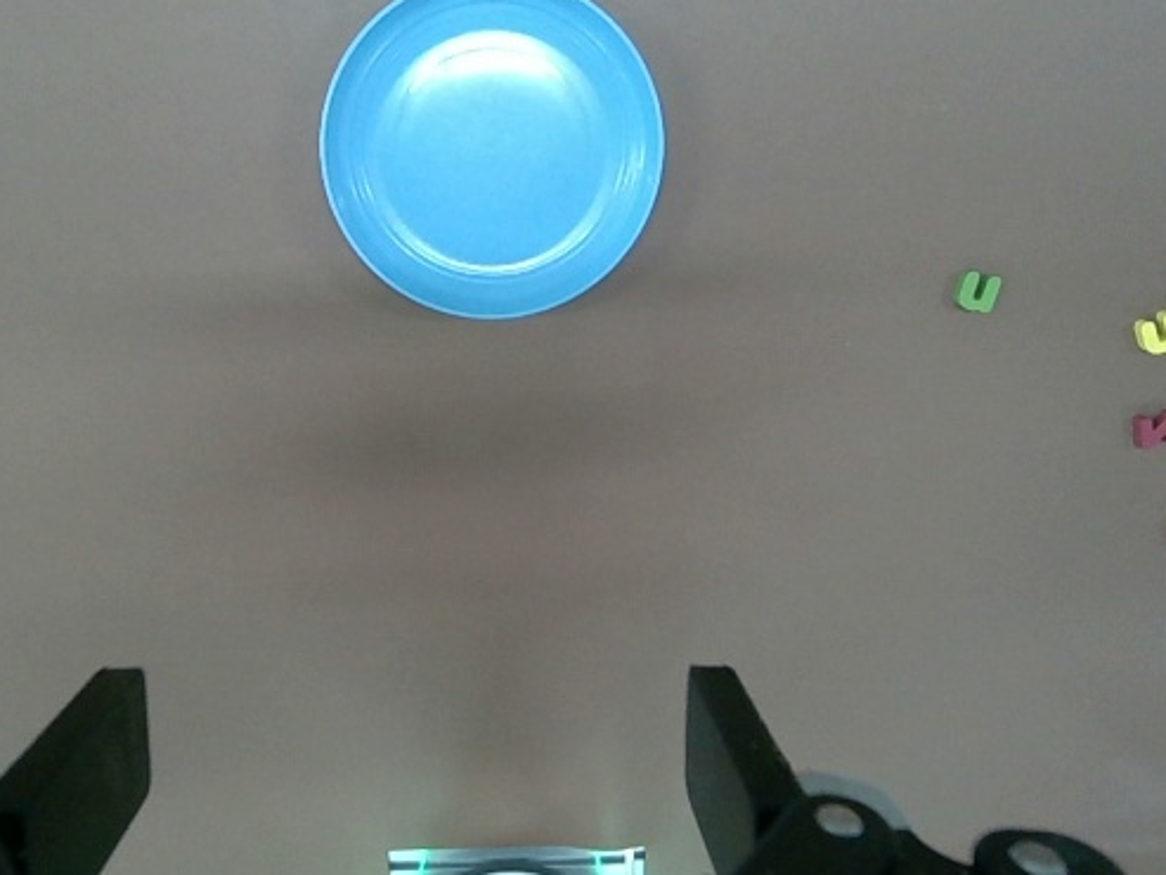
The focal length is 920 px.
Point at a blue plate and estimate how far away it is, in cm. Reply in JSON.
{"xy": [495, 131], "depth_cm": 53.8}
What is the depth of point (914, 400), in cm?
58.8
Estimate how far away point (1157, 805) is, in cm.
67.1
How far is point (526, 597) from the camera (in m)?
0.62
